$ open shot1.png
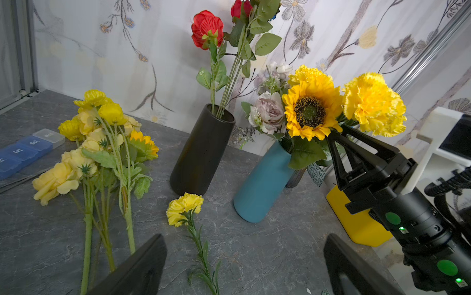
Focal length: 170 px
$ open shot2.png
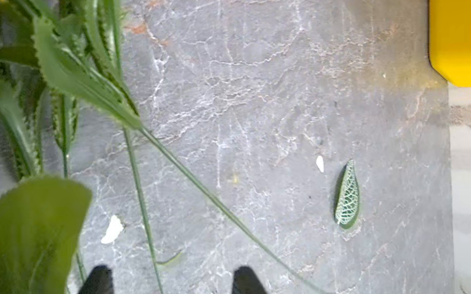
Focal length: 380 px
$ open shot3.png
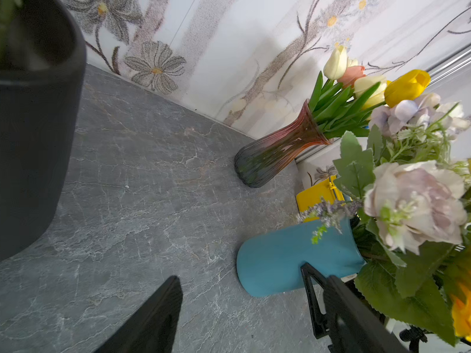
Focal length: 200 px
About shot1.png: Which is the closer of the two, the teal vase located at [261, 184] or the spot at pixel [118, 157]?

spot at pixel [118, 157]

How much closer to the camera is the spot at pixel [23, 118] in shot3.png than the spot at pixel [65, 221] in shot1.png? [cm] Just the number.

20.6

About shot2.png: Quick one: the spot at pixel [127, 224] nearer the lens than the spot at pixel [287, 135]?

Yep.

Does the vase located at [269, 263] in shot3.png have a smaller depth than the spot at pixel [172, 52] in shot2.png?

Nope.

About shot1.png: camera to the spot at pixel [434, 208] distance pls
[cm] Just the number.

18.6

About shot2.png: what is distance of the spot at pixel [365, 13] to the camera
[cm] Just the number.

37.8

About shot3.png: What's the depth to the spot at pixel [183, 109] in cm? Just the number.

44.1

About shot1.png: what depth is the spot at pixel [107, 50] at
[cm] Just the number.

48.3

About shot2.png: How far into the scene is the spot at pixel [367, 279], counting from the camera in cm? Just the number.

39.2

